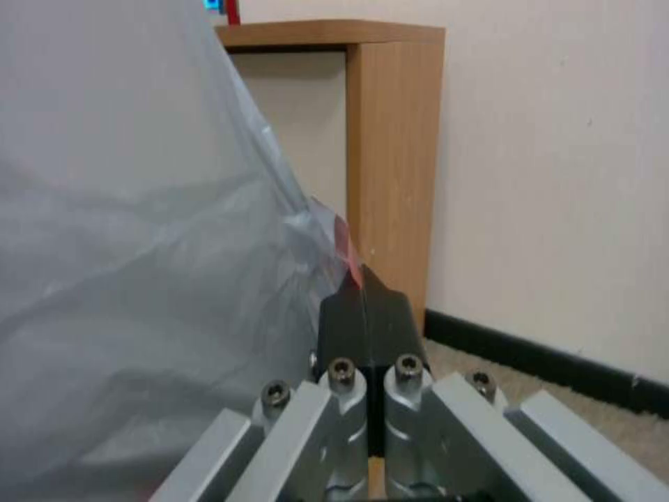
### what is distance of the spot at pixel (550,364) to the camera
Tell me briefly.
61.1 cm from the camera.

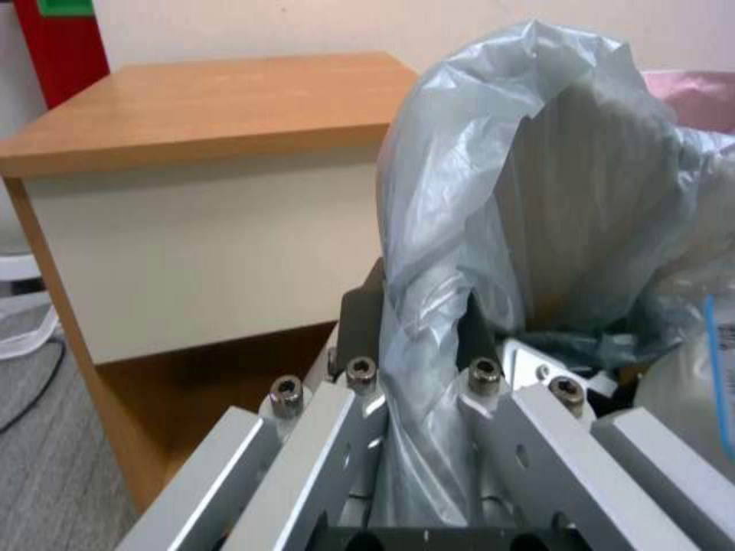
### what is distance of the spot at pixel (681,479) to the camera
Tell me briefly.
6.6 cm from the camera.

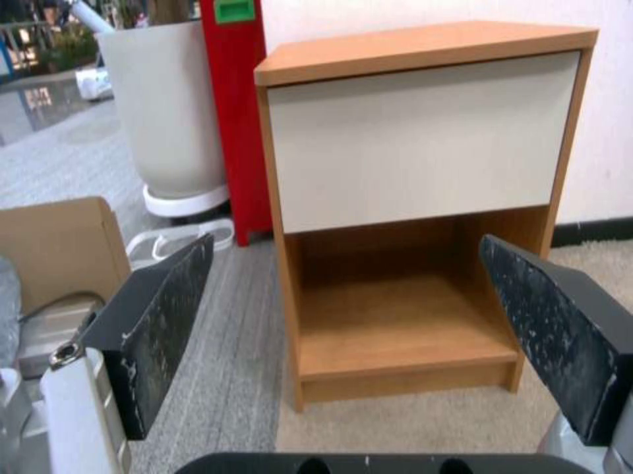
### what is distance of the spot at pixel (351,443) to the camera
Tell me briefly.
51.4 cm from the camera.

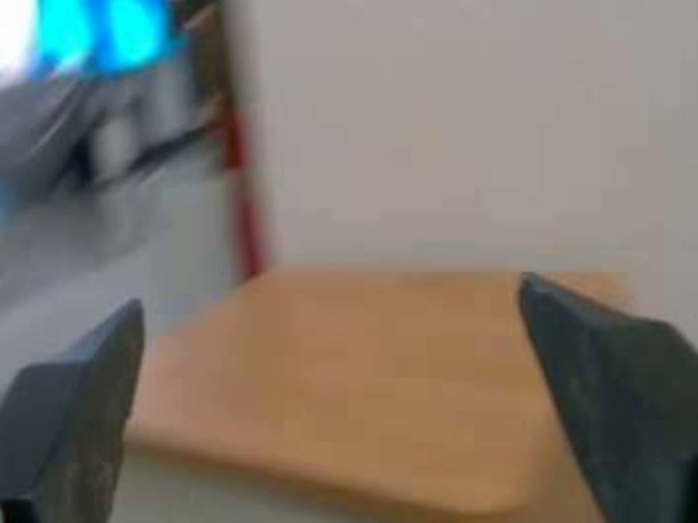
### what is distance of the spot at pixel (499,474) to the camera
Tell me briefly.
35.1 cm from the camera.

